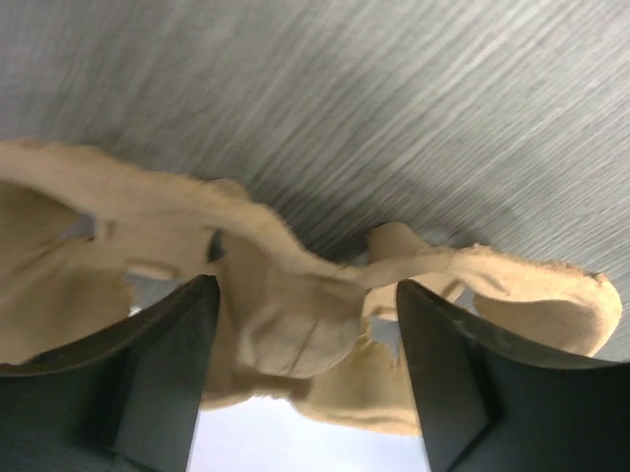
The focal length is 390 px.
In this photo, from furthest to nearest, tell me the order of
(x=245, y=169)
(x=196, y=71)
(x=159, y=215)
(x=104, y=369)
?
(x=245, y=169), (x=196, y=71), (x=159, y=215), (x=104, y=369)

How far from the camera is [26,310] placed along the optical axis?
119 millimetres

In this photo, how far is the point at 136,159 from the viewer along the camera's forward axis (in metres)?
0.125

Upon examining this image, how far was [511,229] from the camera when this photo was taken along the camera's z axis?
154 millimetres

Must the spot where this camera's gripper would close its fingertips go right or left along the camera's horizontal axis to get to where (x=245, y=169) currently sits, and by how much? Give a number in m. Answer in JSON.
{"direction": "left", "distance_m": 0.020}

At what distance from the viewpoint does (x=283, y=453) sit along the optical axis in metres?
0.259

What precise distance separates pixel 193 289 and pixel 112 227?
1.57 inches

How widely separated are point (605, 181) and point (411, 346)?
0.315 feet

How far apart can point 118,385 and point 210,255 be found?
80 millimetres

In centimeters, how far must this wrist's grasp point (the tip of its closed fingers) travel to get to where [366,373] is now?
4.7

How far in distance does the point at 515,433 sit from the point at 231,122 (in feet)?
0.349

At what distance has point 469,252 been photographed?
0.103m

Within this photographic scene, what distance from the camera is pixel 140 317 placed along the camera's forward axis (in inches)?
3.94

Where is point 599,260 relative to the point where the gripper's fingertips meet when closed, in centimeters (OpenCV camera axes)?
(12.9, -0.8, 2.0)

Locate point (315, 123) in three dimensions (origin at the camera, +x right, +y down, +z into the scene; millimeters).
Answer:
(0, -36, 121)

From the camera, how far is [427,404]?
0.366ft

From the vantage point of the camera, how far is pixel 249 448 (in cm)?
24.4

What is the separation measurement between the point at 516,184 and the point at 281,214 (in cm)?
8.7

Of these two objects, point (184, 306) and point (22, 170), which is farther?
point (184, 306)

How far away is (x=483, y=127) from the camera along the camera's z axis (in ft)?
0.411

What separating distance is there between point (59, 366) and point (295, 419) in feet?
0.738

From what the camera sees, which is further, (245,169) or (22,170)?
(245,169)

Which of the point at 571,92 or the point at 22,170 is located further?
the point at 571,92

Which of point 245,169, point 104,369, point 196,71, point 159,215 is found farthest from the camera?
point 245,169

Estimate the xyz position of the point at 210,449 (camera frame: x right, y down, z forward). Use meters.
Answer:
(-0.063, 0.127, 0.229)

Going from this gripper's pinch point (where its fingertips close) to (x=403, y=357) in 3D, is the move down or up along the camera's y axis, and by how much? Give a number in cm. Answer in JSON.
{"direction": "down", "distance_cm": 3.4}

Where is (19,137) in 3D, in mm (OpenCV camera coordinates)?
(-91, -31, 118)
